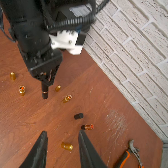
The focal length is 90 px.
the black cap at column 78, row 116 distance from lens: 393 mm
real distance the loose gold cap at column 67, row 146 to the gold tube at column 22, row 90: 238 mm
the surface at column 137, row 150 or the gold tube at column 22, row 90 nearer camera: The gold tube at column 22, row 90
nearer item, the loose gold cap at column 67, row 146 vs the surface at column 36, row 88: The loose gold cap at column 67, row 146
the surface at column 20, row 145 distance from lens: 277 mm
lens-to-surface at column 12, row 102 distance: 305 mm
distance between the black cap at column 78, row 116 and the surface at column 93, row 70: 301 mm
